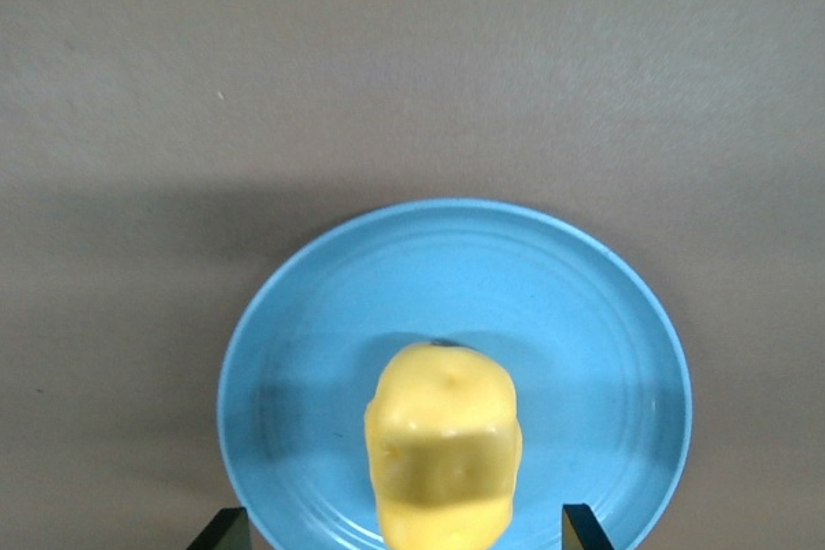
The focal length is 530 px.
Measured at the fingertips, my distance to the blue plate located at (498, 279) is 102 millimetres.
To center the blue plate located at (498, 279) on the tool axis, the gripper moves 35 millimetres to the right and 72 millimetres up.
